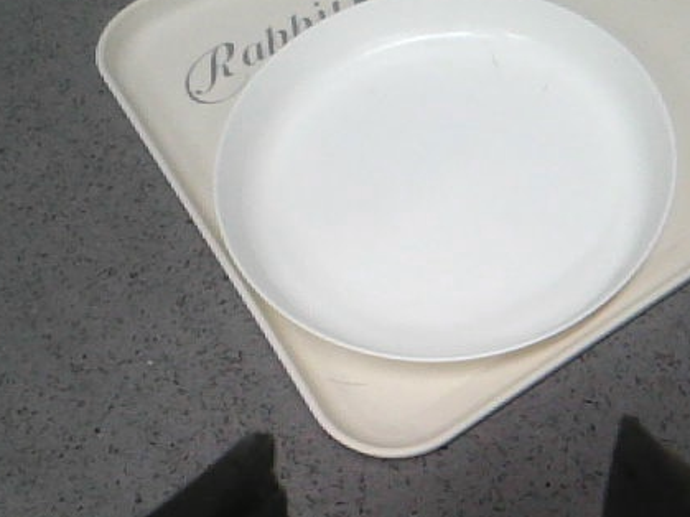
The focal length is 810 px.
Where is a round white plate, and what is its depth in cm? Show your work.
Location: (445, 172)
Endpoints: (214, 174), (674, 174)
Size in the image = 674 − 214 = 460 px
Actual size ≈ 18.1 cm
Depth = focal length × actual size ÷ size in the image = 810 × 18.1 ÷ 460 = 31.9 cm
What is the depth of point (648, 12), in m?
0.37
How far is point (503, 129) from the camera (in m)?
0.34
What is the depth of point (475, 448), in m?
0.28
